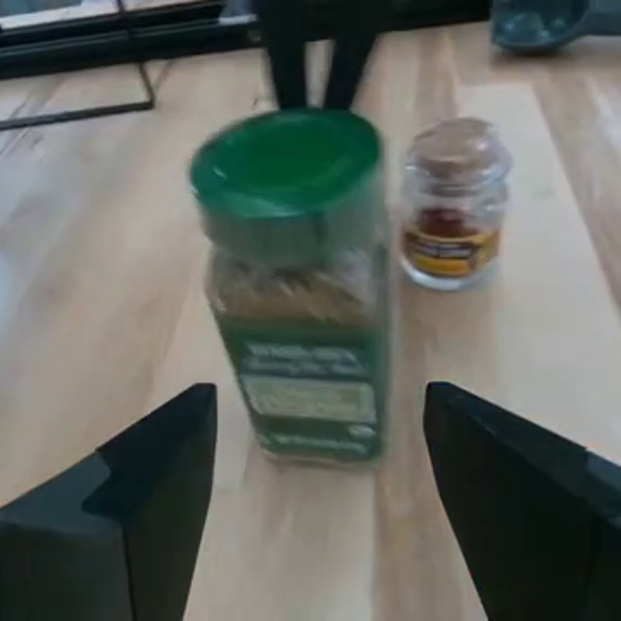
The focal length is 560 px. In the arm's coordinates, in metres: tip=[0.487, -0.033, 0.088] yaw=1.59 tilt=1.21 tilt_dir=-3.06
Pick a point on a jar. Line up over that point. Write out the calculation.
Jar: at (292, 283)
Where the gripper would land: (360, 586)
Error right in the image ≈ -0.005 m
Error up in the image ≈ 0.024 m
Image right, in the arm's axes = (cos(yaw), sin(yaw)) = (cos(1.59), sin(1.59)) = (-0.019, 1.000)
Image up, in the arm's axes = (-sin(yaw), cos(yaw)) = (-1.000, -0.019)
Move = error right × image right + error up × image up = -0.005 × (-0.019, 1.000) + 0.024 × (-1.000, -0.019) = (-0.024, -0.005) m
New position = tip + move = (0.487, -0.033) + (-0.024, -0.005) = (0.463, -0.038) m
Length of the move = √((-0.024)² + (-0.005)²) = 0.025 m
Already lined up (within 0.02 m)? 0.025 ≥ 0.02, so no
